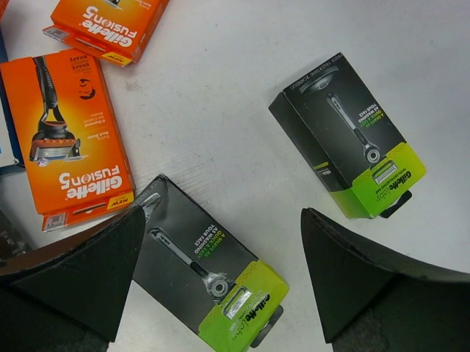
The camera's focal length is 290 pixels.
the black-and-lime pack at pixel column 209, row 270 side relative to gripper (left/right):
left
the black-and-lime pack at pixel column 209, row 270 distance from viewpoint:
292 millimetres
